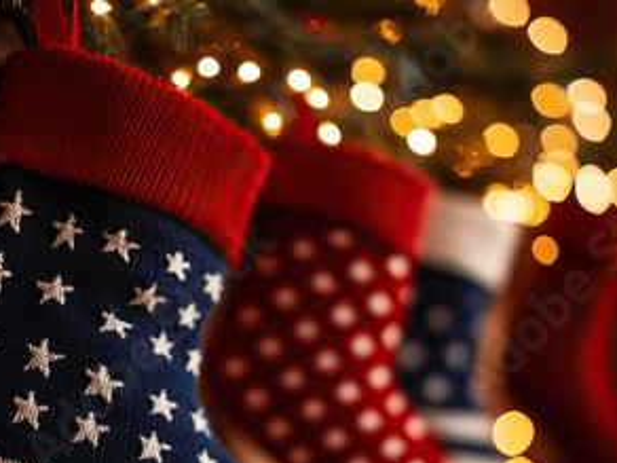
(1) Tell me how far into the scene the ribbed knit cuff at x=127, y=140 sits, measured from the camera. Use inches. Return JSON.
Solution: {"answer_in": 39.3}
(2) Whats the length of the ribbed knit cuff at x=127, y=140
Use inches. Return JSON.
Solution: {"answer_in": 7.2}
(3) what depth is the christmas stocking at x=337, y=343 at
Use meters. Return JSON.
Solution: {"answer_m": 1.288}
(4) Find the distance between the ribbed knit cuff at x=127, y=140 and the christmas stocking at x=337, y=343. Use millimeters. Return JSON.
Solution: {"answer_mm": 362}
